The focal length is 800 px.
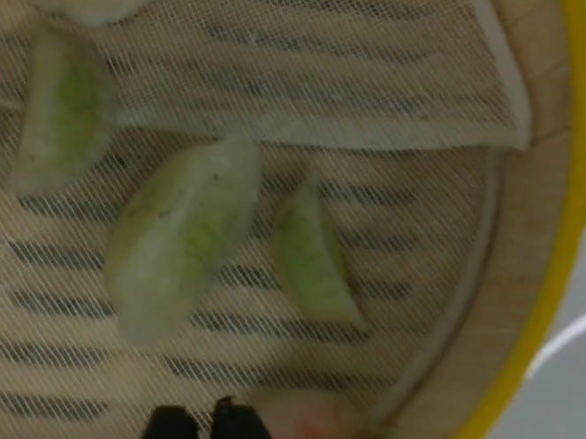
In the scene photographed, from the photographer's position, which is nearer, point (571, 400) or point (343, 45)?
point (343, 45)

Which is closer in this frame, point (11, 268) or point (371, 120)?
point (11, 268)

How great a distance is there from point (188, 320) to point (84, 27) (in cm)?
8.8

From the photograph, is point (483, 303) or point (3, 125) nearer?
point (3, 125)

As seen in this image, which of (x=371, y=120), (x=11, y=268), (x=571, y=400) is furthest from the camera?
(x=571, y=400)

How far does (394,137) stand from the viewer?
0.767ft

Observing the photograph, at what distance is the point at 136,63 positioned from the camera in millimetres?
226

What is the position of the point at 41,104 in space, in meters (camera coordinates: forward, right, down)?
(0.209, -0.067, -0.031)

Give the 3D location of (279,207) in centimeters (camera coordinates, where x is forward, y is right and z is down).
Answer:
(22.9, -0.4, -0.4)

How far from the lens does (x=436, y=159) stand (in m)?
0.24

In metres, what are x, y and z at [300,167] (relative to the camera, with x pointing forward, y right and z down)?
(0.234, 0.002, -0.015)

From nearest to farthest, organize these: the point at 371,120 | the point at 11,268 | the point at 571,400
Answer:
the point at 11,268 < the point at 371,120 < the point at 571,400

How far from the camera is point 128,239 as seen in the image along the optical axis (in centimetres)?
21.4

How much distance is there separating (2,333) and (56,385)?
0.02 metres

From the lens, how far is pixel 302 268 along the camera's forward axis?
0.22 metres

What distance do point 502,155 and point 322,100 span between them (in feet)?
0.18

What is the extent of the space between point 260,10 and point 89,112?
5.8 cm

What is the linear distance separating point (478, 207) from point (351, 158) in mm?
40

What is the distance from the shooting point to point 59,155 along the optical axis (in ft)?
0.69

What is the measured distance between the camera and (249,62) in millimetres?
230

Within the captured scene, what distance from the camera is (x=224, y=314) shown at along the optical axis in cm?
22.1

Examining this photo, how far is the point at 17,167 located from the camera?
209 mm

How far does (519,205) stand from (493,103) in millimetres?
30
